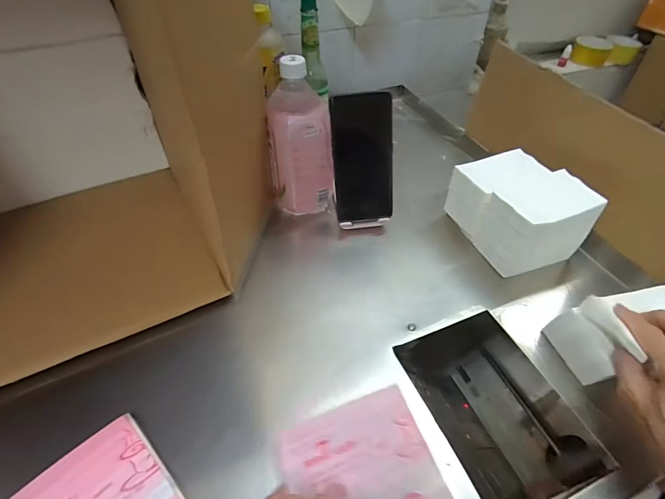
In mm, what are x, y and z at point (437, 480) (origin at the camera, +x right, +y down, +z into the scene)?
(80, 175, 284)

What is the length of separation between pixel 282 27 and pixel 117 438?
63.4 centimetres

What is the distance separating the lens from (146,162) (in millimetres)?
819

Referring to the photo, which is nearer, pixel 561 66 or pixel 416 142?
pixel 416 142

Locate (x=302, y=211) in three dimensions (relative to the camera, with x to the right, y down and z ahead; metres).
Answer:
(-0.043, -0.055, 0.540)

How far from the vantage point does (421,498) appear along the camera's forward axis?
0.28 metres

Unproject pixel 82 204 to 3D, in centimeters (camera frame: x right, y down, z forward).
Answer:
(-36.8, -6.6, 54.9)

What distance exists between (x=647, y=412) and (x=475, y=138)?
44.8 centimetres

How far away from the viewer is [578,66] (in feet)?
3.26

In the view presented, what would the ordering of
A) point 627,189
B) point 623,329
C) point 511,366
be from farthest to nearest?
point 511,366
point 627,189
point 623,329

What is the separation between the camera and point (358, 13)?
590mm

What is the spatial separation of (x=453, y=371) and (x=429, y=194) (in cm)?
26.3

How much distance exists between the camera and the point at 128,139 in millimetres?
785

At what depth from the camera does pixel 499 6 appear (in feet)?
2.88

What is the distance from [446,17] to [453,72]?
4.33 inches

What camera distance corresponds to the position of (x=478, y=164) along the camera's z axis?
47.4cm

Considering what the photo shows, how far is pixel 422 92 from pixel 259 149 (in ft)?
1.55

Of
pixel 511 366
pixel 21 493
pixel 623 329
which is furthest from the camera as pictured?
pixel 511 366

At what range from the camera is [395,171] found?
61.1cm

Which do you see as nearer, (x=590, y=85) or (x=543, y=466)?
(x=543, y=466)

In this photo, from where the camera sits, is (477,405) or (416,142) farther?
(416,142)

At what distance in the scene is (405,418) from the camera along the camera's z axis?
32.2 cm

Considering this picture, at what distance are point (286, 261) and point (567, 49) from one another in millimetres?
949
